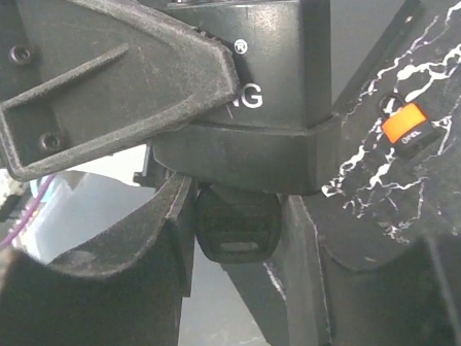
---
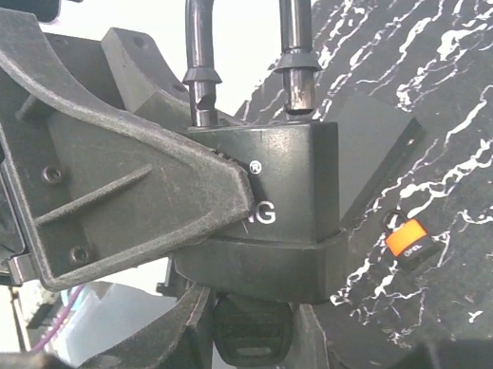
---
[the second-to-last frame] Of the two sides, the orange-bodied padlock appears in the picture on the right.
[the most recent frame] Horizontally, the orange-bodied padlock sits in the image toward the right.
